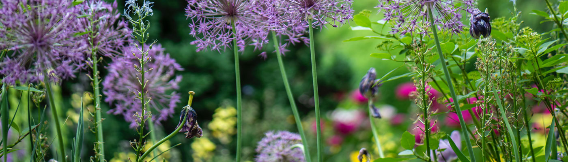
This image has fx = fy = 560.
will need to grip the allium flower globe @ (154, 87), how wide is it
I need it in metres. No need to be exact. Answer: Somewhere near 0.15 metres.
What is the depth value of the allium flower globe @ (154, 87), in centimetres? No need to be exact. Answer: Estimated at 101 centimetres.
